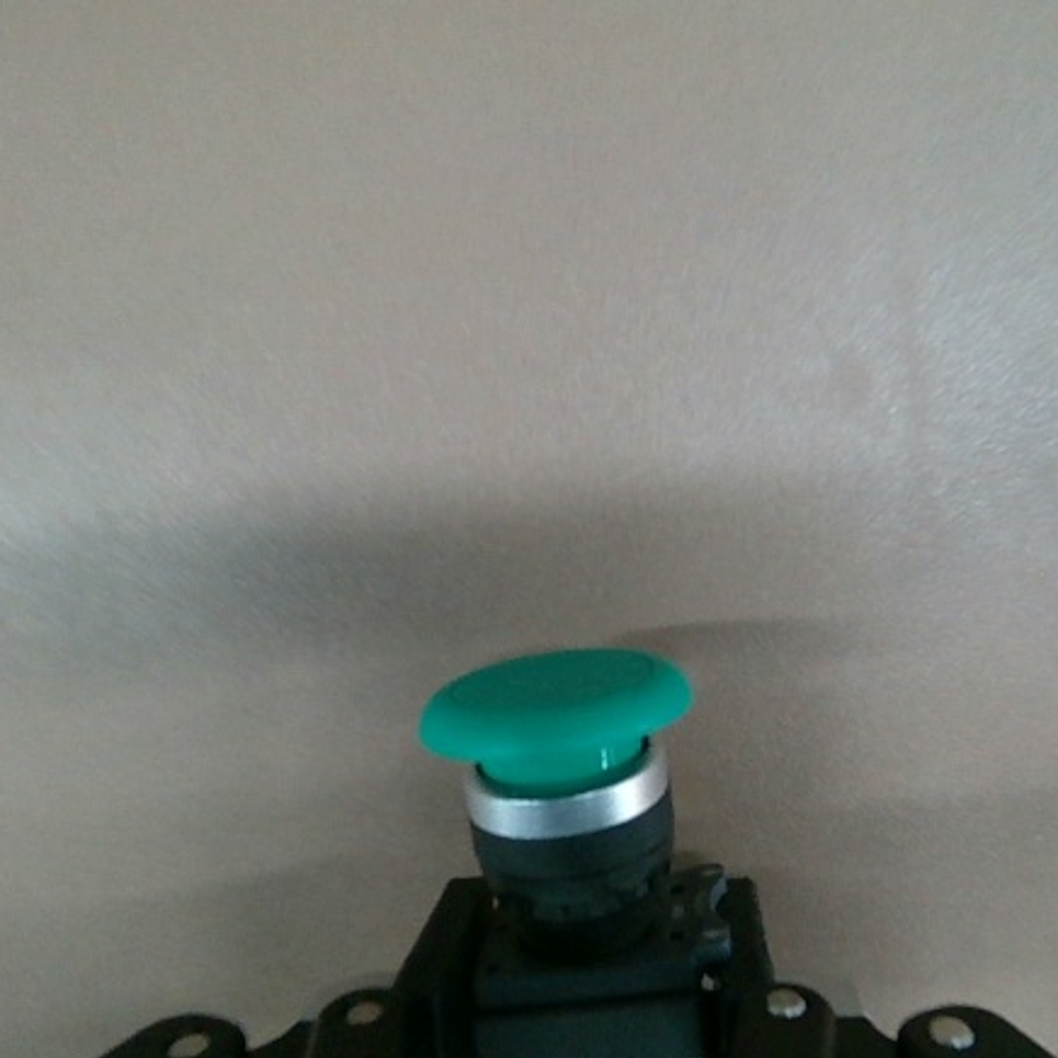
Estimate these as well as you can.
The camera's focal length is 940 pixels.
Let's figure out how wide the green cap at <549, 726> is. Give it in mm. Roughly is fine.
approximately 36 millimeters
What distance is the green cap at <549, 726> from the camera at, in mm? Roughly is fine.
approximately 121 millimeters
